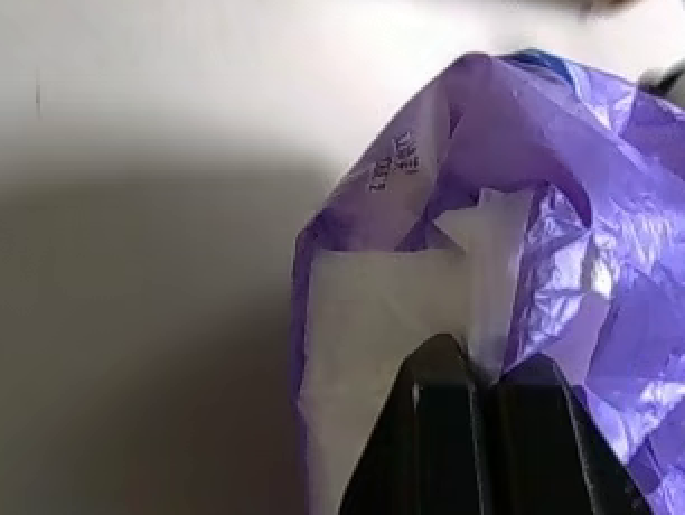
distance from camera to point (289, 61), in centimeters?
Roughly 23.6 centimeters.
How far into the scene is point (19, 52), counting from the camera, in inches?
Roughly 6.8 inches.
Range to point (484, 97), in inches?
Roughly 4.9 inches.
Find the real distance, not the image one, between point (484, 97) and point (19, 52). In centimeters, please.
Roughly 9.6 centimeters.
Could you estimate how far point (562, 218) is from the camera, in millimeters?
Roughly 111 millimeters.
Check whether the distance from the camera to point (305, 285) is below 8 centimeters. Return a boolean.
False
